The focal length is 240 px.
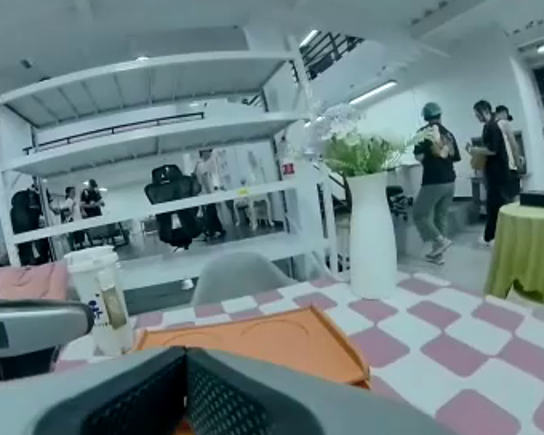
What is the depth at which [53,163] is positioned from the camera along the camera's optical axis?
3.443ft

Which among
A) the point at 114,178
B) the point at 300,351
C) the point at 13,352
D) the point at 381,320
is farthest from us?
the point at 114,178

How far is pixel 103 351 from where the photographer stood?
318 millimetres

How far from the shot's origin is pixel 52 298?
78.2 cm

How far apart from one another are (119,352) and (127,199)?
5327 mm

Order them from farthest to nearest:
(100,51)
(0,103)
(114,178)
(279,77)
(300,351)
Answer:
(114,178) → (100,51) → (279,77) → (0,103) → (300,351)

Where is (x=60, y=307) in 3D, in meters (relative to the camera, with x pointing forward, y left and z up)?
(0.120, 0.146, -0.066)

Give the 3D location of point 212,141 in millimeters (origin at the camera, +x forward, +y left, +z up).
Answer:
(1748, 428, 579)

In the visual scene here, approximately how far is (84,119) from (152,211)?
1.198m

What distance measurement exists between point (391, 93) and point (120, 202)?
237.21 inches

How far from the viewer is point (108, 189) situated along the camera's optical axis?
4.531 meters

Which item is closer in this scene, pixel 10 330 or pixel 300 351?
pixel 10 330

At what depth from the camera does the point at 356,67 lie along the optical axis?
421.2cm

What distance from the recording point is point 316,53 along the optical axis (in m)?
4.695

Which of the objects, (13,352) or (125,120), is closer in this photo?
(13,352)

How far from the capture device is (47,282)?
0.817m

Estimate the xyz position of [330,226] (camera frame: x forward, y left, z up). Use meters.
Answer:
(1.642, -0.382, -0.056)

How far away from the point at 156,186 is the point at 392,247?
2.253 meters

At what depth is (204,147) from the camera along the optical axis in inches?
76.10

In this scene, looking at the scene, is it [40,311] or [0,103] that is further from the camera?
[0,103]

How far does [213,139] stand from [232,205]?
10.477 ft

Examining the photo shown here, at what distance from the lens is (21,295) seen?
0.728m

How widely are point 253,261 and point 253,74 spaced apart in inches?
58.57
